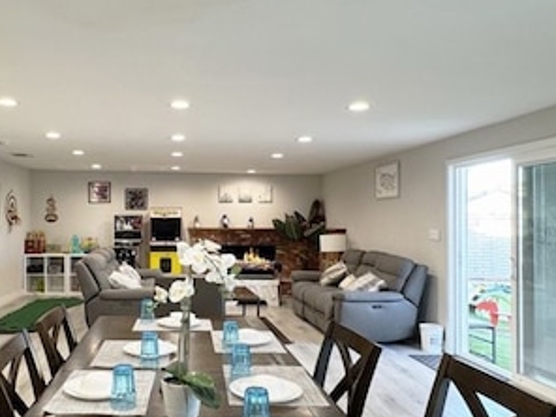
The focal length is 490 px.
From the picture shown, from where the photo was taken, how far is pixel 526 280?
186 inches

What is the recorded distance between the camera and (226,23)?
7.82 ft

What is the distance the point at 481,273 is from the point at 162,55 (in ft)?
14.2

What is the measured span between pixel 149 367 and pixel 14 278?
709cm

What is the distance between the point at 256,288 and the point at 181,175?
8.90 ft

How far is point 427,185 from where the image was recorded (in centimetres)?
622

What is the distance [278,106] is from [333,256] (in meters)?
4.70

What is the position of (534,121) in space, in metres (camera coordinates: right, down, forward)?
(2.05, -0.69, 4.64)

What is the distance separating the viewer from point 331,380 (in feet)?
13.9

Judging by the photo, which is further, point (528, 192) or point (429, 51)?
point (528, 192)

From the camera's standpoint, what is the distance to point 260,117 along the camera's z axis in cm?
450

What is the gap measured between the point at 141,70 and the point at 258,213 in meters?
6.73

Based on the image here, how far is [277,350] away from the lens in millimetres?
2213

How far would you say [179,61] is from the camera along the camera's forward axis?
288 centimetres

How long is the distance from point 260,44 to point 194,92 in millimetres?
1033

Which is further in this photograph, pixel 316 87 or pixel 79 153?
pixel 79 153

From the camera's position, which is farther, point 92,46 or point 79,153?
point 79,153

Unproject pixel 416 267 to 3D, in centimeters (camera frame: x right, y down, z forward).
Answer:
(153, 72, 605)

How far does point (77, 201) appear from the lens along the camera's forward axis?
8841 millimetres

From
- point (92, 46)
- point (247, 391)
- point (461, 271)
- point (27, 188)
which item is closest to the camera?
point (247, 391)

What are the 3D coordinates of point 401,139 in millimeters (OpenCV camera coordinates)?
(1276, -724, 5841)

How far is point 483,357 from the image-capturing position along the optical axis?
5428 millimetres

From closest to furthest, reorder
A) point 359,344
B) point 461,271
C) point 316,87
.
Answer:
point 359,344, point 316,87, point 461,271
